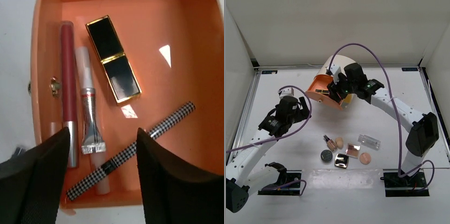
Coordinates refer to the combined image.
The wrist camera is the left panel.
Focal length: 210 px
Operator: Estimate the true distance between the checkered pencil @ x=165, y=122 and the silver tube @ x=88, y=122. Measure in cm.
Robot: 6.6
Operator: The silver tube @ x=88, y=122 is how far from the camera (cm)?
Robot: 18.2
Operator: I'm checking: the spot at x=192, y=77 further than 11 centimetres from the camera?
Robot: Yes
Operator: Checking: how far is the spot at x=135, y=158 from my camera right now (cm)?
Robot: 18.1
